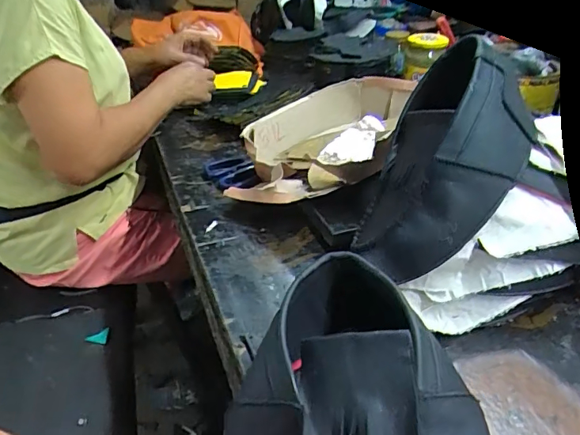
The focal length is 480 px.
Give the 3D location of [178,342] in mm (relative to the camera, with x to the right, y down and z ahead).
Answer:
(-316, 355, 1363)

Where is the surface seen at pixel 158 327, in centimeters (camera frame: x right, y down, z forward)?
(-36.8, 30.7, 134.7)

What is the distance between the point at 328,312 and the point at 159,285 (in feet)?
3.842

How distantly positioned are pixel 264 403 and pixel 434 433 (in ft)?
0.371

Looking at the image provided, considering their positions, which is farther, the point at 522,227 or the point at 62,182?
the point at 62,182

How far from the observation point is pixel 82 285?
829 mm

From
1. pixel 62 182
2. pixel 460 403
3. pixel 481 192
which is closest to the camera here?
pixel 460 403

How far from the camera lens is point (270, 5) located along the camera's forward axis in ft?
3.089

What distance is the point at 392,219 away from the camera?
1.409 feet

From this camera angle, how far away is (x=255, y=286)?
49.9 cm

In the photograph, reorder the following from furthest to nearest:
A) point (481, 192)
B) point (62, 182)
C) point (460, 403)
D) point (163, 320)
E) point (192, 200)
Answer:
point (163, 320), point (62, 182), point (192, 200), point (481, 192), point (460, 403)

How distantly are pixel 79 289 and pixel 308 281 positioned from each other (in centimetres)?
58.6

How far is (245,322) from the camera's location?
45.6 centimetres

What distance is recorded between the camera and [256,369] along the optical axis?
35.4 cm

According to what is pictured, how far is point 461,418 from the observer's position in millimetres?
314

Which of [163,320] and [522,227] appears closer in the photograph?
[522,227]

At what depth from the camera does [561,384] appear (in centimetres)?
37.3

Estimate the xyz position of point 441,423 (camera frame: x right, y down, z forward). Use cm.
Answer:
(9.5, 13.0, 30.4)

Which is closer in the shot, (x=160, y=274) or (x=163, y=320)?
(x=160, y=274)

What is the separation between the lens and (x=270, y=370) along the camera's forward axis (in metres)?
0.342

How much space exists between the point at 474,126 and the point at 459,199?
6.4 cm

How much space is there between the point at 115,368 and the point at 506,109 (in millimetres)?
616

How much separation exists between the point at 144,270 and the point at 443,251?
562 millimetres
